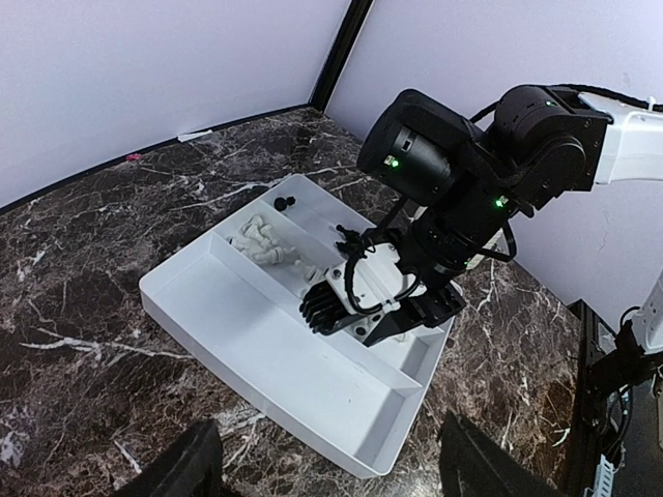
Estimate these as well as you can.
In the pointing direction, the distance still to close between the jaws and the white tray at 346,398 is 0.169 m.
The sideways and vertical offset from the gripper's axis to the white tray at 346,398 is 0.019 m to the right and 0.168 m down.
